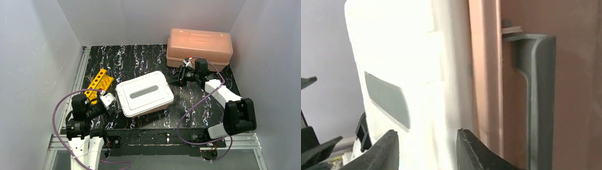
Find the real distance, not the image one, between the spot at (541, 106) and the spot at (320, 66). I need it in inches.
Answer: 30.3
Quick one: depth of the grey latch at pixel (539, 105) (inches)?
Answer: 5.9
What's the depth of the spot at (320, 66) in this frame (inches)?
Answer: 31.5
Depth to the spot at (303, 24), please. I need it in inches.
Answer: 28.8
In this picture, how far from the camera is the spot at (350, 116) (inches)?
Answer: 36.1
